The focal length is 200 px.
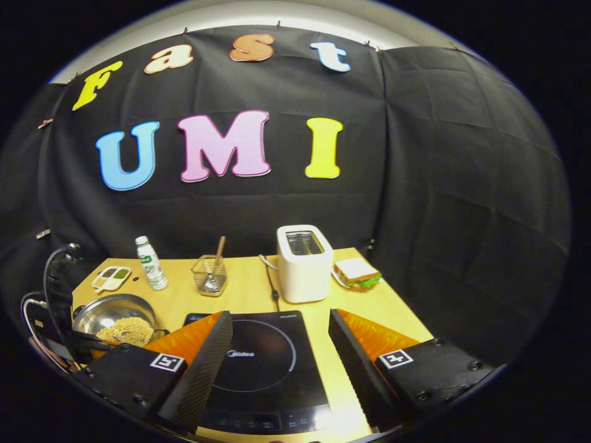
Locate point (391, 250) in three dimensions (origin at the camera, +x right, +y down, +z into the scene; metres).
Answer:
(0.515, 0.170, 0.956)

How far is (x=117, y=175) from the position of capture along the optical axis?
1.889 ft

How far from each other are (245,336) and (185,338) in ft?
1.002

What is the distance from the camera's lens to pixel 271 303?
1.622ft

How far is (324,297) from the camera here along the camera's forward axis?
1.642ft

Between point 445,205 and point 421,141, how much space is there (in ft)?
1.136

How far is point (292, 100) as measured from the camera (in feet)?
2.258

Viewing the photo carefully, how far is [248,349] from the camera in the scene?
0.293 meters

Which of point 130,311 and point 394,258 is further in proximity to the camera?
point 394,258

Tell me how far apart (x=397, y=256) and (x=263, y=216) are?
717 mm

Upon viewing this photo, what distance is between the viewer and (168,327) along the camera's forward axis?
361mm

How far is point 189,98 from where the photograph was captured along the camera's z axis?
56.4 cm

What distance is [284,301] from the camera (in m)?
0.500

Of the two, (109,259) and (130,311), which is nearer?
(130,311)

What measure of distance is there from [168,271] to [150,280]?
13.6cm

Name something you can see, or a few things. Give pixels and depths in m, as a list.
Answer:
- sandwich [356, 272]: 0.556 m
- black cloth wall [277, 203]: 0.840 m
- wooden table [247, 292]: 0.540 m
- cooktop [259, 357]: 0.277 m

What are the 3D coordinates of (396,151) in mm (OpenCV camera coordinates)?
(515, -400, 847)
